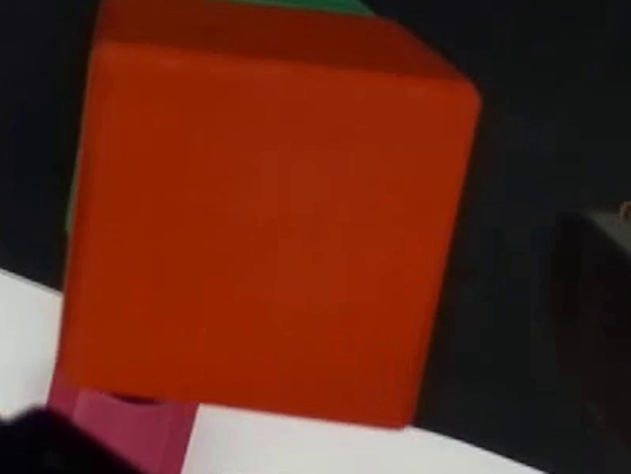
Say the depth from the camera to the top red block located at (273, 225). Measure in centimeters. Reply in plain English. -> The distance from the camera to the top red block located at (273, 225) is 14.7 centimeters.
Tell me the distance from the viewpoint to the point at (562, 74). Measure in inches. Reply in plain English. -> The point at (562, 74) appears at a camera distance of 12.0 inches.
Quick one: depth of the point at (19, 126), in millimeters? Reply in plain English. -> The point at (19, 126) sits 289 millimeters from the camera.
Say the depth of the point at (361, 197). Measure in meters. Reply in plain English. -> The distance between the lens and the point at (361, 197) is 0.147 meters.
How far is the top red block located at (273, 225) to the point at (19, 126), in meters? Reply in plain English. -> The Euclidean distance from the top red block located at (273, 225) to the point at (19, 126) measures 0.163 meters.
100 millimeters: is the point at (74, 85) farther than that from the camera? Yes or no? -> yes
